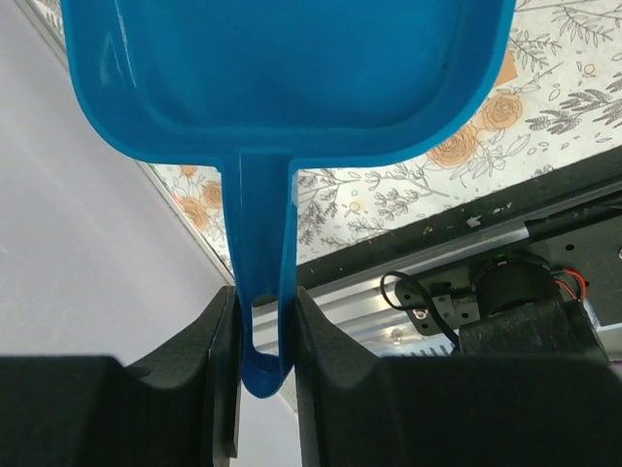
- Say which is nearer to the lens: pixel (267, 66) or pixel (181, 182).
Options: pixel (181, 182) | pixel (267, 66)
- pixel (267, 66)
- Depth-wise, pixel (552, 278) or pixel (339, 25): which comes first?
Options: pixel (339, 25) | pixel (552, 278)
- pixel (339, 25)
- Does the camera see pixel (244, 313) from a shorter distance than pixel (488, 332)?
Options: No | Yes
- Yes
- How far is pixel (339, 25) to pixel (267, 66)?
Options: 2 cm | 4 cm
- 2 cm
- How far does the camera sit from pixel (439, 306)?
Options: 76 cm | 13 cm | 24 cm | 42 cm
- 42 cm
